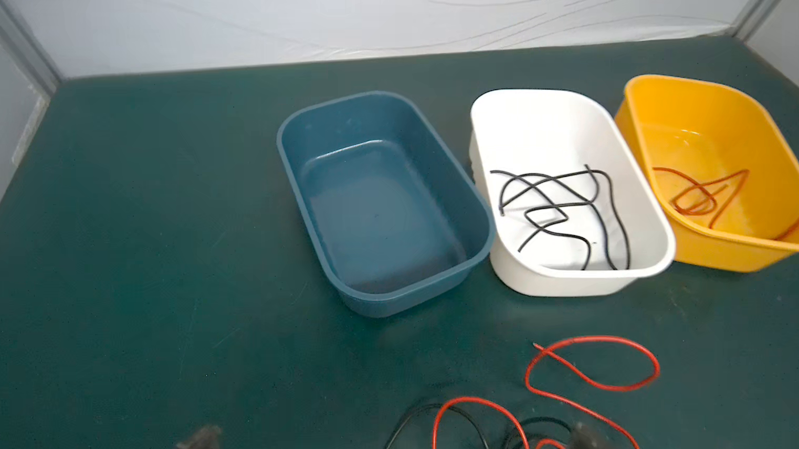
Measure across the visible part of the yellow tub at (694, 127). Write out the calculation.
True span ≈ 24.4 cm
Edge pixels: (684, 78), (764, 266)
Span in the image = √((764 − 684)² + (266 − 78)²) = 204 px
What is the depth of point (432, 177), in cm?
40.8
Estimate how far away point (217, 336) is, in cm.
33.2
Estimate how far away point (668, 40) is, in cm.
63.4
